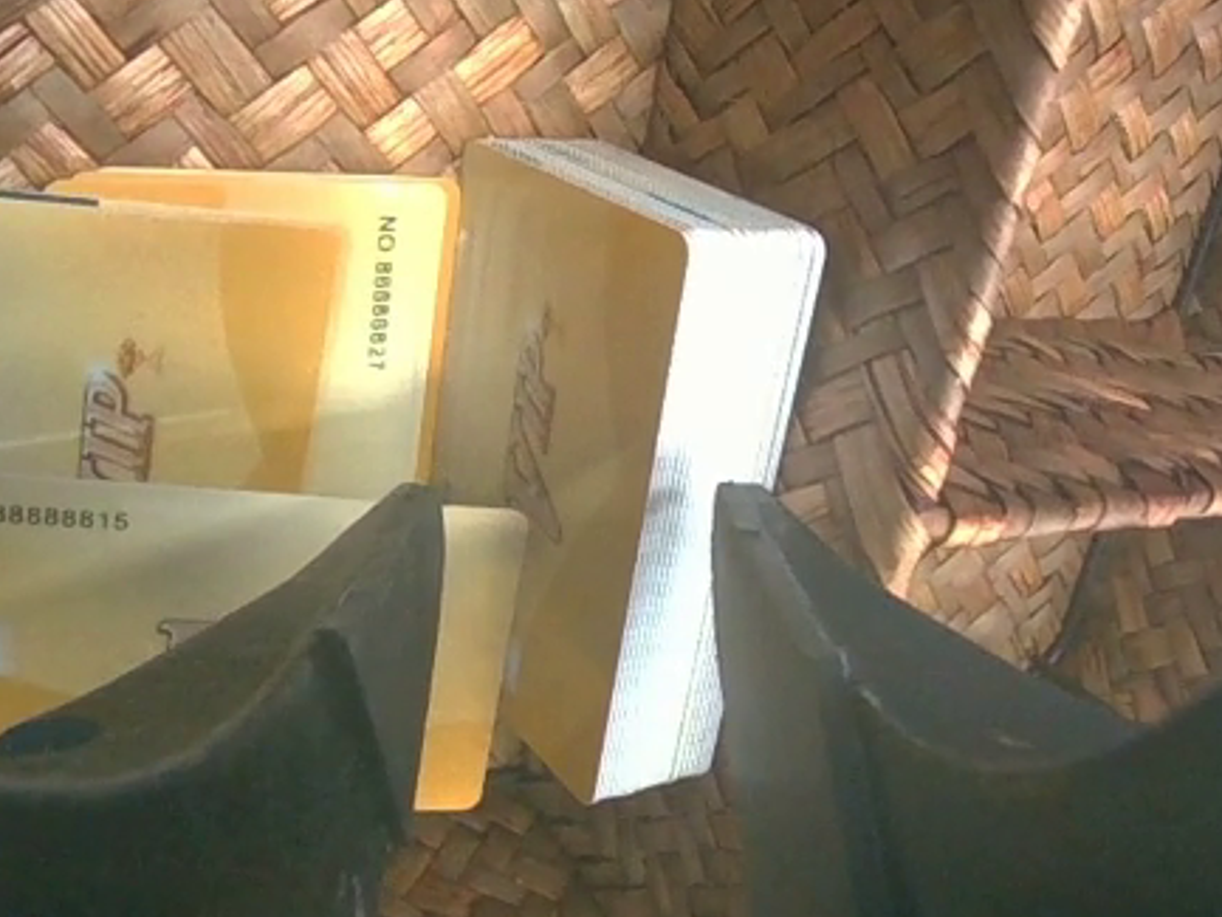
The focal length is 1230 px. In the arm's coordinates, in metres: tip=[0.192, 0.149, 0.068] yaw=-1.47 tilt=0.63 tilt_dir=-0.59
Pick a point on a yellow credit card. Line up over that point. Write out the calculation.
Yellow credit card: pixel (94, 565)
Where the gripper would land: (423, 378)
Error right in the image ≈ -0.049 m
Error up in the image ≈ -0.014 m
Image right, in the arm's axes = (cos(yaw), sin(yaw)) = (cos(-1.47), sin(-1.47)) = (0.101, -0.995)
Image up, in the arm's axes = (-sin(yaw), cos(yaw)) = (0.995, 0.101)
Move = error right × image right + error up × image up = -0.049 × (0.101, -0.995) + (-0.014) × (0.995, 0.101) = (-0.019, 0.047) m
New position = tip + move = (0.192, 0.149) + (-0.019, 0.047) = (0.173, 0.196) m
Distance to move = √((-0.019)² + 0.047²) = 0.051 m
Lined up already (within 0.02 m)? 0.051 ≥ 0.02, so no
